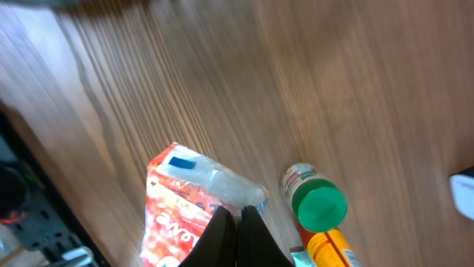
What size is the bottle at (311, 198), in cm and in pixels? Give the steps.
True size ≈ 9.9 cm
Opposite edges: (285, 172), (338, 225)
Size in pixels = sqrt((338 - 285)^2 + (225 - 172)^2) = 75 px
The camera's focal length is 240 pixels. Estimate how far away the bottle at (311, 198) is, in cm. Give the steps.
Distance = focal length * true size / size in pixels = 240 * 9.9 / 75 = 31.7 cm
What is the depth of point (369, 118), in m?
0.37
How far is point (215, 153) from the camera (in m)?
0.36
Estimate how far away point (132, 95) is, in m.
0.33
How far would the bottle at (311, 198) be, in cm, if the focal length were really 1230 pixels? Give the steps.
Distance = focal length * true size / size in pixels = 1230 * 9.9 / 75 = 162.4 cm
